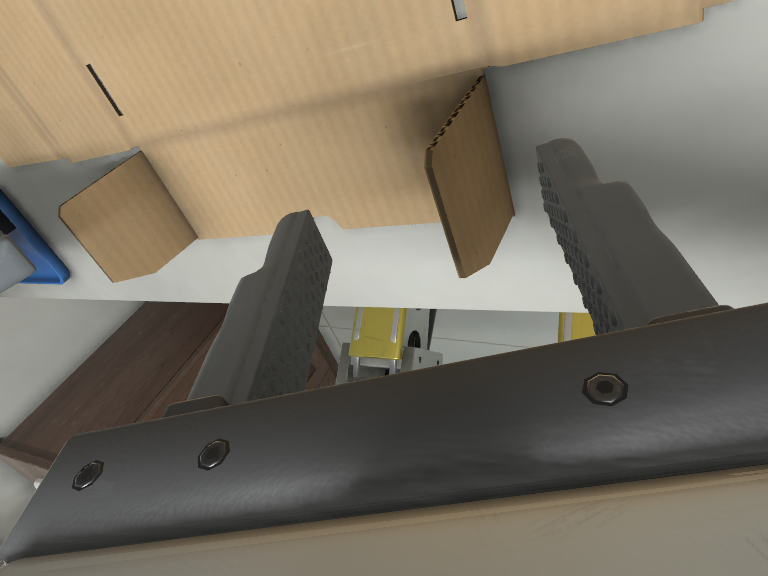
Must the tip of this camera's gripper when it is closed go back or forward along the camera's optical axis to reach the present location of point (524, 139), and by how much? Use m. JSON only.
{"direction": "forward", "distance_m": 0.073}

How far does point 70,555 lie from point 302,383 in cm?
6.1

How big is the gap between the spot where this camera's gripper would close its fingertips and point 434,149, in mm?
29

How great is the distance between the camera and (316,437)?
6.5cm

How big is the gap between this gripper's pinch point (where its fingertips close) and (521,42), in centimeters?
9.3

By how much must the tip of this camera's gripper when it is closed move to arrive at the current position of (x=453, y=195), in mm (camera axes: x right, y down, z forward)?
(13, -9, 32)

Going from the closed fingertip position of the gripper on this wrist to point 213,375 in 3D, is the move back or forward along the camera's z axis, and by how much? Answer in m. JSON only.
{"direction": "back", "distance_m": 0.048}

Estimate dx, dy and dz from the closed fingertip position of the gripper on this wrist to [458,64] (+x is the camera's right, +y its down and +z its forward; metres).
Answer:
(0.019, -0.069, 0.060)

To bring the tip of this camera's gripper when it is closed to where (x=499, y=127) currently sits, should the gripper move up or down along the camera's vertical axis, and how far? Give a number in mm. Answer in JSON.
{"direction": "up", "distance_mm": 47}

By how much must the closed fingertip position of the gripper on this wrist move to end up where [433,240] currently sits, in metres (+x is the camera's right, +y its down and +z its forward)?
(0.015, -0.003, 0.132)

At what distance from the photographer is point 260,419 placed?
7.1 cm

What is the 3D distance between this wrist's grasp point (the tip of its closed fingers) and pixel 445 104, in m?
0.094

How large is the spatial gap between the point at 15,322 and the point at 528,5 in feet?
4.958

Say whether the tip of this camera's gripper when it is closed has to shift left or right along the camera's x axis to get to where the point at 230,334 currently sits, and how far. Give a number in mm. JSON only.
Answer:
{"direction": "left", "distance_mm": 46}

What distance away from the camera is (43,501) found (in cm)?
7.2

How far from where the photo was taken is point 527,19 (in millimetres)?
189

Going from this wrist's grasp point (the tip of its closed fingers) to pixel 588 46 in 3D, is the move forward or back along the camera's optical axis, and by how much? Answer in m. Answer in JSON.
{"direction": "forward", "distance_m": 0.037}

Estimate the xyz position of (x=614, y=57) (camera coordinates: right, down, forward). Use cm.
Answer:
(8.6, -8.6, 19.0)

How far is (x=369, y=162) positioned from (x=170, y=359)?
120.4 cm

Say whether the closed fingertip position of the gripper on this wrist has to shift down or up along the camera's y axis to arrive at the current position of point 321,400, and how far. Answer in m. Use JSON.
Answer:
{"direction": "down", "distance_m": 0.039}
